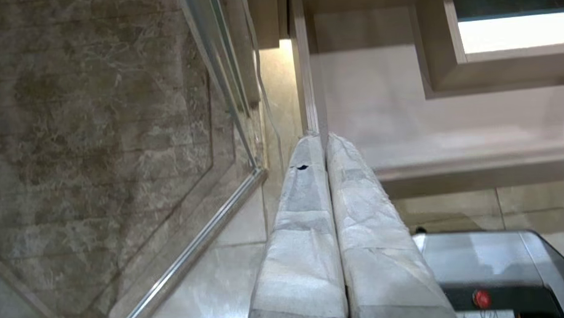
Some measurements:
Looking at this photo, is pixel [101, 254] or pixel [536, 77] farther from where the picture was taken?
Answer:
pixel [101, 254]
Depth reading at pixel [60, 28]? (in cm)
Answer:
112.9
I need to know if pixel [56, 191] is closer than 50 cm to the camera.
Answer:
no
